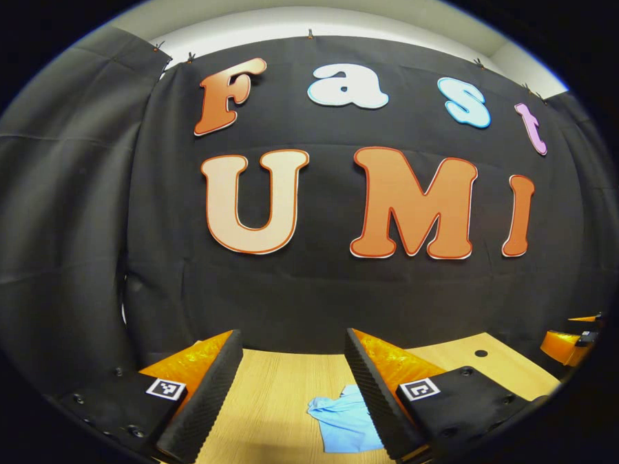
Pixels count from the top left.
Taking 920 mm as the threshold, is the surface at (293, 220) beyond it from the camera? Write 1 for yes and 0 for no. 0
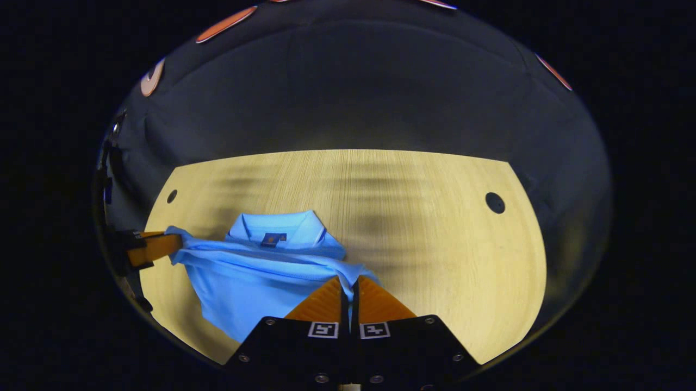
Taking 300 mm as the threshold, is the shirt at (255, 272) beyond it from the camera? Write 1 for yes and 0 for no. 0
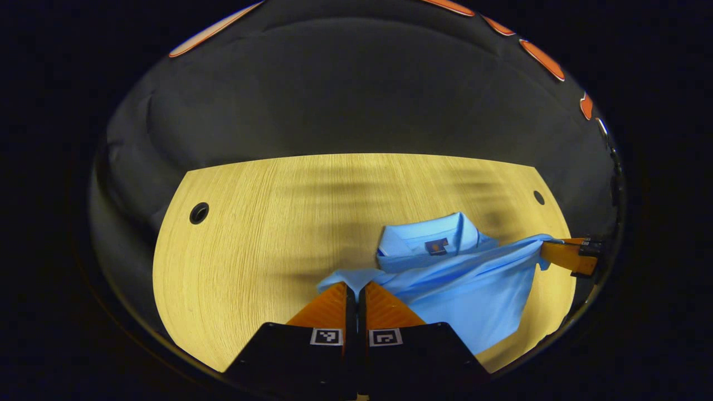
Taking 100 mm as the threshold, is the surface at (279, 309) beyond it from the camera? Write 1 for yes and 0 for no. 1
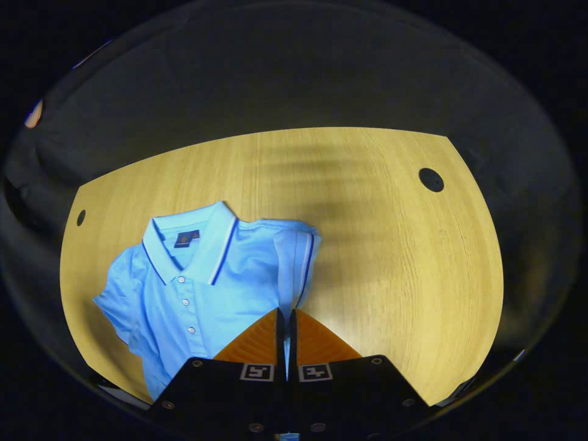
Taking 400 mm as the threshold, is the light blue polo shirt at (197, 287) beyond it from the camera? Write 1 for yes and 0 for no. 0
